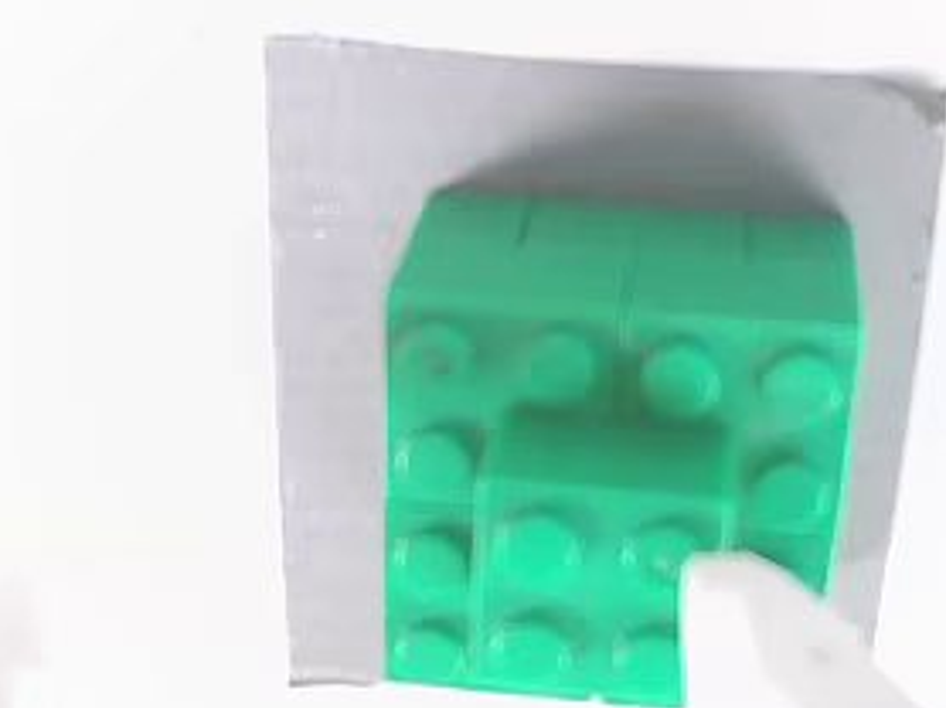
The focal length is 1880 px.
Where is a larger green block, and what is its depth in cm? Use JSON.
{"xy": [621, 379], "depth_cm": 12.3}
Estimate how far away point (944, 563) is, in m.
0.15
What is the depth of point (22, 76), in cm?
14.0
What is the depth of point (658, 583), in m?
0.12
